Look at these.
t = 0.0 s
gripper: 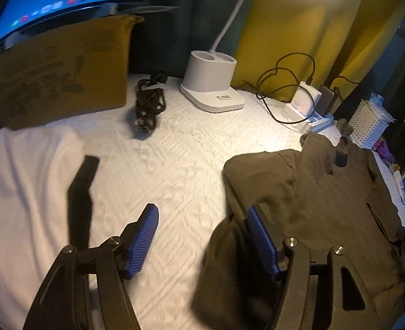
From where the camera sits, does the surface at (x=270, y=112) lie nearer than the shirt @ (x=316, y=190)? Nope
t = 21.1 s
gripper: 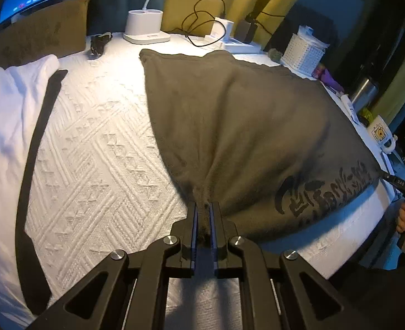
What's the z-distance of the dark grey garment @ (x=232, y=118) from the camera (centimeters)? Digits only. 18.1
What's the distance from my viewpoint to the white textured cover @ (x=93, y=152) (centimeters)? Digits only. 13.8
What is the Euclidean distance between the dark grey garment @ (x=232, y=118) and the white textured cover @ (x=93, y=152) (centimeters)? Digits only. 14.8
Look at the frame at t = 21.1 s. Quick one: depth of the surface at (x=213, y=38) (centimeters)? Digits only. 33.6
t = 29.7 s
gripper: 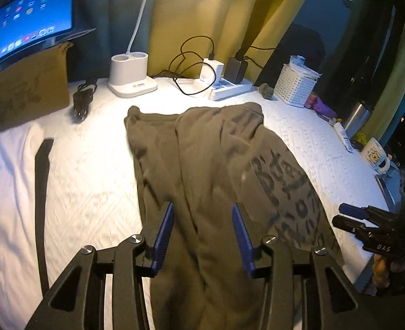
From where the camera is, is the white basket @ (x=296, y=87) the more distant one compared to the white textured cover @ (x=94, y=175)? Yep
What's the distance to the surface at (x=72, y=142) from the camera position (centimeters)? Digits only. 20.5
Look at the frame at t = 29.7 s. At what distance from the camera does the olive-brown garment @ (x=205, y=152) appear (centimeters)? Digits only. 21.8
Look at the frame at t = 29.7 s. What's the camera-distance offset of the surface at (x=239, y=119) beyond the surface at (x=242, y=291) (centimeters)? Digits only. 16.9
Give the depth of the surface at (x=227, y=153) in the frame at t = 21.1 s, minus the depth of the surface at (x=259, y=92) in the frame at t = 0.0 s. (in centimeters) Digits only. -19.5
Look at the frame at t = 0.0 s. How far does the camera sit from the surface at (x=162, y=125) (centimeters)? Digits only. 21.1
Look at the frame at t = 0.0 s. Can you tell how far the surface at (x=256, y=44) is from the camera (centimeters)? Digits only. 25.5
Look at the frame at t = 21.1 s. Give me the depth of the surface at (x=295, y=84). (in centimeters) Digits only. 33.7
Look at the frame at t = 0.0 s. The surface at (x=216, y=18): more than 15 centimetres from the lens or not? Yep
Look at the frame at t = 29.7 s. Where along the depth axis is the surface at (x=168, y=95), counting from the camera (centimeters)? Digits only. 35.1
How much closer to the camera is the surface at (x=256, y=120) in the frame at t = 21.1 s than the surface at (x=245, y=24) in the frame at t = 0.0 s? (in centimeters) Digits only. 3.8
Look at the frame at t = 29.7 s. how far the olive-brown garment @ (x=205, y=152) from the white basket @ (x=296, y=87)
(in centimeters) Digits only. 42.8
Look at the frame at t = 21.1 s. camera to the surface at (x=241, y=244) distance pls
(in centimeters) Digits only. 7.5
